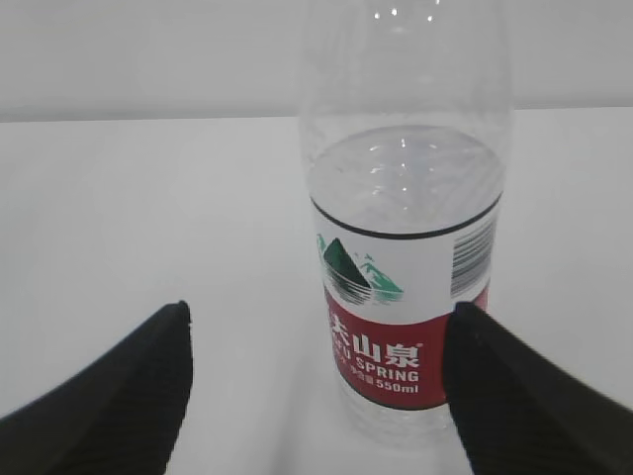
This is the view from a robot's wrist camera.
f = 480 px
Q: How far into the scene is the bottle near (406, 257), counting from the camera?
[1] 62.0 cm
[2] 29.5 cm
[3] 14.0 cm
[4] 130.4 cm
A: [3]
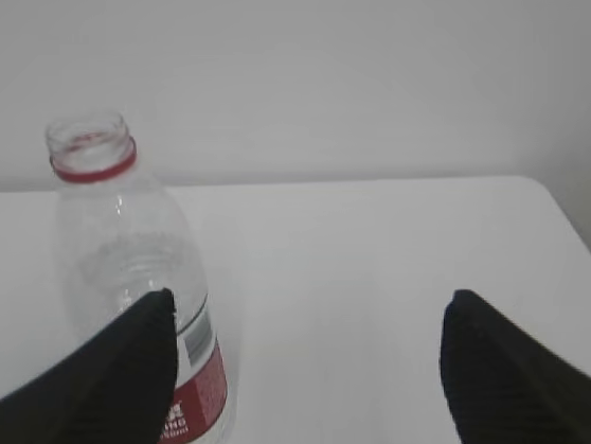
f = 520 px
Q: How far into the scene is the upright bottle near (129, 248), counting from the camera?
[1] 21.8 cm
[2] 2.7 cm
[3] 10.9 cm
[4] 5.4 cm
A: [1]
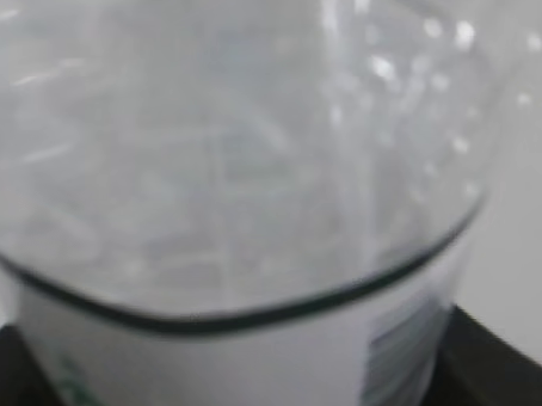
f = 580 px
Q: How far into the scene is the spot at (536, 346), counting from the camera?
[1] 42.1 cm
[2] 29.8 cm
A: [2]
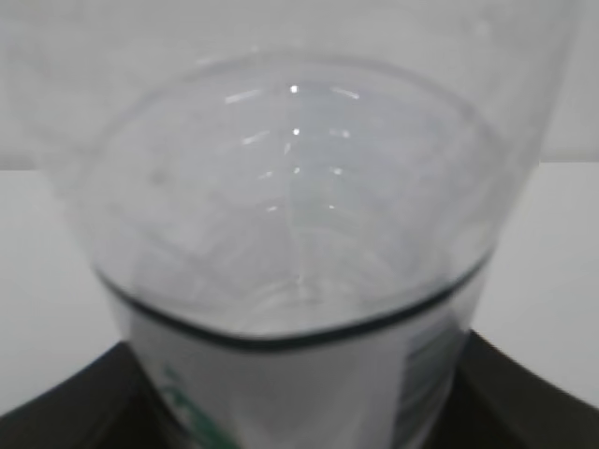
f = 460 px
Q: How far into the scene is the spot at (564, 301), counting from the camera?
[1] 28.3 cm
[2] 58.3 cm
[3] 120.0 cm
A: [1]
